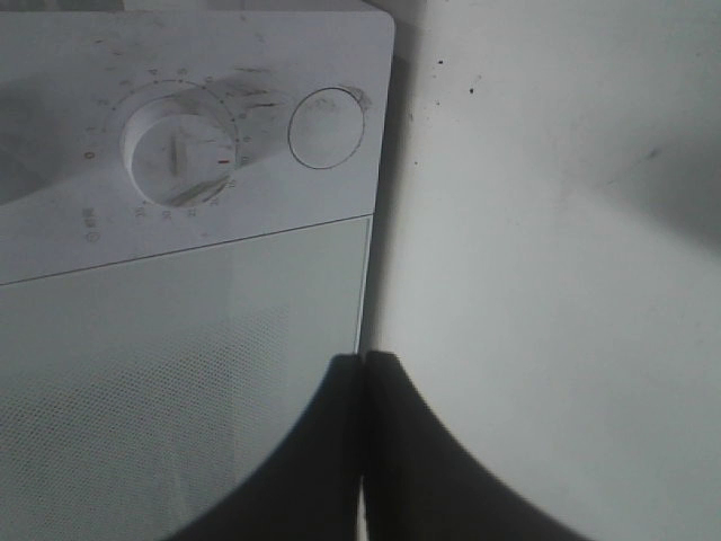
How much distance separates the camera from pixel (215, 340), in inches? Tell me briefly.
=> Seen from the camera, pixel (215, 340) lies at a depth of 10.6 in.
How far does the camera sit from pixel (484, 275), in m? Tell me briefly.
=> Along the camera's viewing axis, pixel (484, 275) is 0.237 m out.
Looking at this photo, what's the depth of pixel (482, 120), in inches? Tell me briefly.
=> The estimated depth of pixel (482, 120) from the camera is 8.8 in.
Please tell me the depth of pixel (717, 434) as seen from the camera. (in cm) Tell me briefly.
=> In this image, the depth of pixel (717, 434) is roughly 15.8 cm.
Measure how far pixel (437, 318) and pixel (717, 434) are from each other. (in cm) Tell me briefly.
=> Measured in 3D, the distance from pixel (437, 318) to pixel (717, 434) is 13.3 cm.
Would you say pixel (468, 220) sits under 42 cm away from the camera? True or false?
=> True
